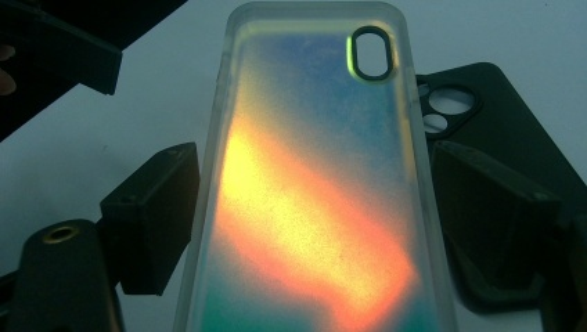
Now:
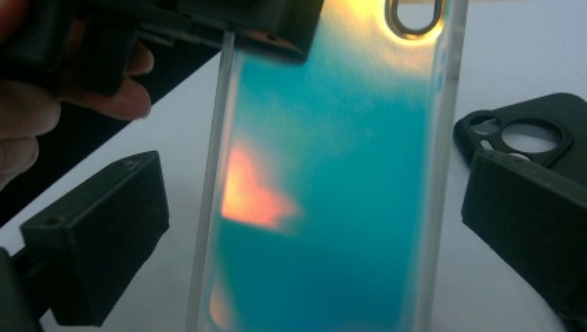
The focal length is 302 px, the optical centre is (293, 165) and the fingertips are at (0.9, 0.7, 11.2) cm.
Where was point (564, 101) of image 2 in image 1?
[483, 69]
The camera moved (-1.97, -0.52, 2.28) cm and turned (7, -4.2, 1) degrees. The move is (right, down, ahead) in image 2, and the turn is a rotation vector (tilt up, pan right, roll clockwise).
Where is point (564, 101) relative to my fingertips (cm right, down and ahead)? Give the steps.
Match in image 1: (483, 69)
Lens distortion: small
Corrected for the turn = (483, 69) rotated by (-7, 4.2, -1) degrees = (507, 101)
Shift in x = 507 − 564 = -57 px
Pixels from centre = 507 − 293 = 214 px
Depth = (focal length × move right − pixels from centre × move ahead) / shift = (302 × (-1.97) − 214 × 2.28) / (-57) = (-594.94 − 487.92) / (-57) = -1082.86 / (-57) = 19.0 cm
Right of the camera ≈ 17.2 cm
Down from the camera ≈ -4.1 cm
Offset = (right, down, depth) − fingertips = (17.2, -4.1, 19.0) − (0.9, 0.7, 11.2) = (16.3, -4.8, 7.8) cm
Would closing now pinch that exact spot? no
